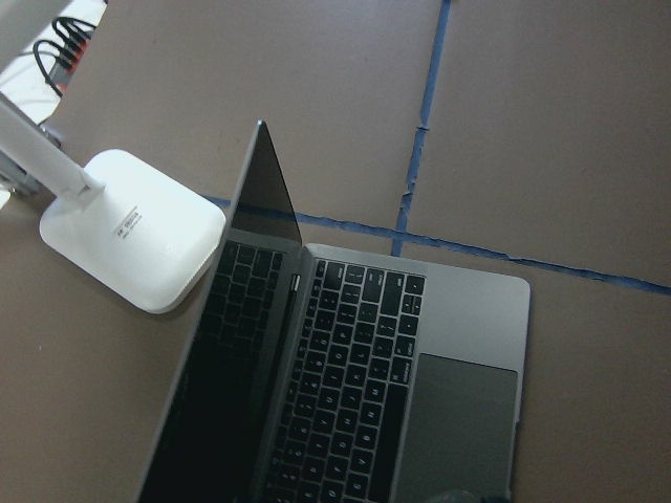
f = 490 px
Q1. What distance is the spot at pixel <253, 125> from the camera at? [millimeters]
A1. Estimated at 522 mm.

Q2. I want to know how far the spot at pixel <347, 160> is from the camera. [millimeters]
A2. It's roughly 501 mm from the lens.

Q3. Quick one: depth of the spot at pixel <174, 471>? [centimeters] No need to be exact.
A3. I'd estimate 25 cm.

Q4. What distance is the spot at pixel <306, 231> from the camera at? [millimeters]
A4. The spot at pixel <306, 231> sits about 477 mm away.

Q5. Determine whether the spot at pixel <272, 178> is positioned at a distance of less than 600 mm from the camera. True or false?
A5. True

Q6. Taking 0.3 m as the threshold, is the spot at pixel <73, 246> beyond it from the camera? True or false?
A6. True

